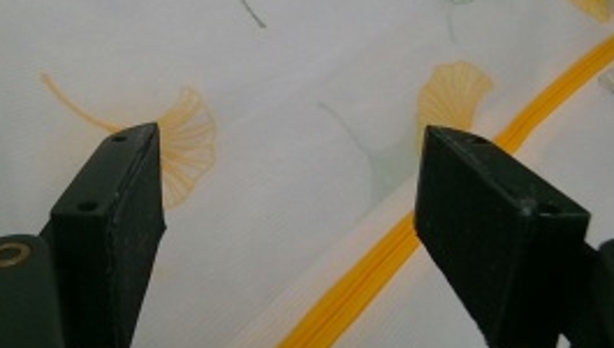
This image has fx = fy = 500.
For the orange zipper @ <399, 249> and point <578, 156>, which is farther from the camera?
Answer:
point <578, 156>
Estimate the depth separation of point <258, 284> relative to point <42, 267>. Report lengths in mm.
Answer:
about 101 mm
Which has more distance from the camera: point <56, 35> or point <543, 1>?
Answer:
point <543, 1>
How far into the scene is point <262, 140>, counting from the camera, in mm?
Answer:
about 184 mm
